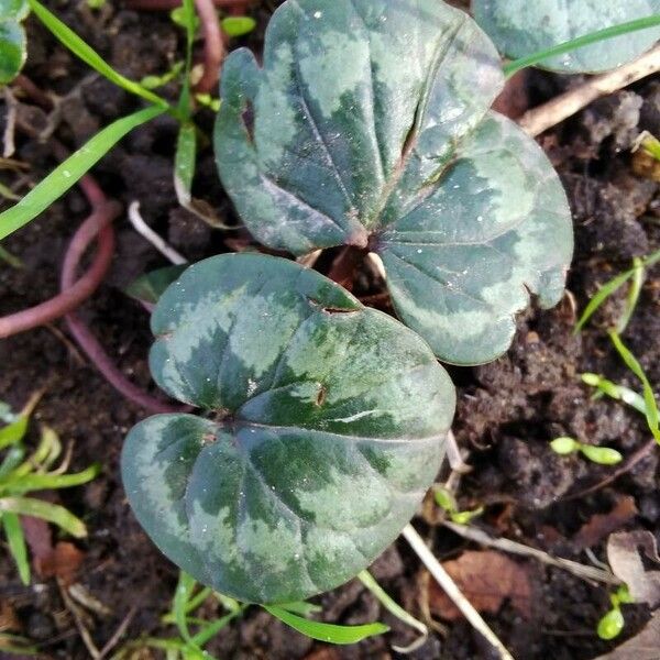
Length of the small weed sprout at [585, 451] (longest side) (mm)? A rough figure will do. Reply in plain English.
Around 12 mm long.
which one is more distant the heart-shaped leaf at [284, 429] or the reddish stem at [81, 326]
Reply in plain English.
The reddish stem.
depth of the small weed sprout at [585, 451]
Report lengths in mm. A rough figure will do. Reply in plain English.
Estimated at 190 mm.
Do you know how wide the dead leaf fragment at [483, 584] is (mm)? A rough figure will do. Reply in plain English.
Something like 10 mm.
I need the width of the heart-shaped leaf at [284, 429]. Report lengths in mm. A rough figure will do. Reply in plain English.
It's about 47 mm across.
